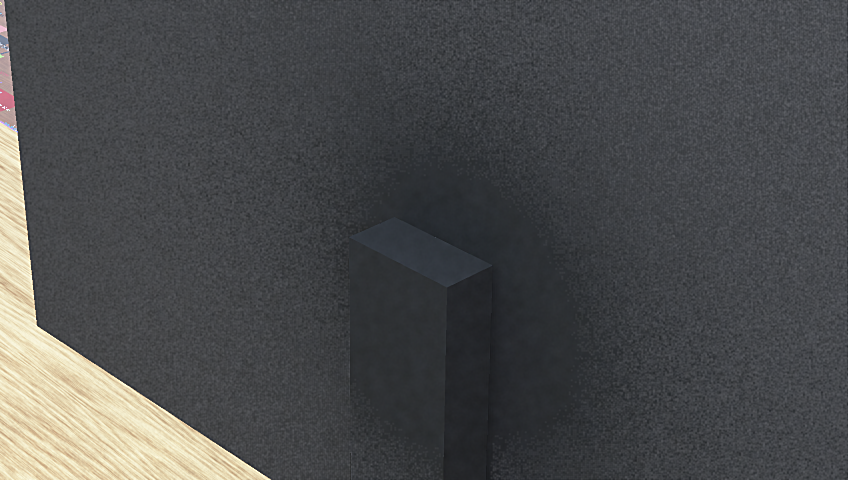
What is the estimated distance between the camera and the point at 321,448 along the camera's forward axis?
2.835ft

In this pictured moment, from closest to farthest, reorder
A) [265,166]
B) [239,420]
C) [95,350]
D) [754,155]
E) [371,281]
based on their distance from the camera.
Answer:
1. [754,155]
2. [371,281]
3. [265,166]
4. [239,420]
5. [95,350]

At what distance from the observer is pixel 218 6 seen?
808 millimetres

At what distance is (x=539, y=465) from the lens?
2.475 feet

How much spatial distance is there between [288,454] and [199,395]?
0.218 ft

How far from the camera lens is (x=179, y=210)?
34.81 inches

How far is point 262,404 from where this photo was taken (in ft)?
2.91

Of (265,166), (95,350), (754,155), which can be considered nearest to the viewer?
(754,155)

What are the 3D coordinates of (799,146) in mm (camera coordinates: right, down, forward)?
(120, -30, 606)

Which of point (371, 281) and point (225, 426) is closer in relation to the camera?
point (371, 281)

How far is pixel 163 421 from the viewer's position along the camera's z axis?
113.3 centimetres

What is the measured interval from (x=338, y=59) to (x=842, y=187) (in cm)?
23.9

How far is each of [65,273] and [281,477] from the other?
0.574ft

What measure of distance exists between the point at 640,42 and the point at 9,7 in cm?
40.8

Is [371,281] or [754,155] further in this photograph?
[371,281]

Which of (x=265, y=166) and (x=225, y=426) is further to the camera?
(x=225, y=426)

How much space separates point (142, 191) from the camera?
0.90 meters

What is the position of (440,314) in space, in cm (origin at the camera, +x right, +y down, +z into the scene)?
(0.6, 2.9, 72.5)

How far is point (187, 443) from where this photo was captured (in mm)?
1113

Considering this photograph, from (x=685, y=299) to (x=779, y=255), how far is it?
0.160 feet

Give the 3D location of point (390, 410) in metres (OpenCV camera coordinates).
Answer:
(-0.014, 0.069, 0.769)

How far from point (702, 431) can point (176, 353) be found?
0.33 m

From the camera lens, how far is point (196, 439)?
1117 millimetres
